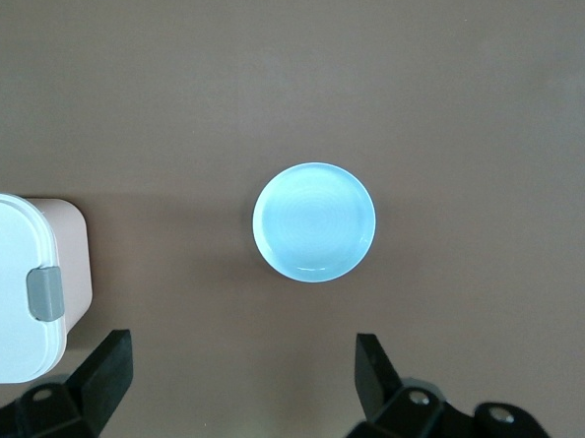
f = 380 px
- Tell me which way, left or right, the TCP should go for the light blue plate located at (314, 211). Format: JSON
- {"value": "right"}
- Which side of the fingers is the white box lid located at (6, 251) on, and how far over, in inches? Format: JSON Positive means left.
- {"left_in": 11.7}
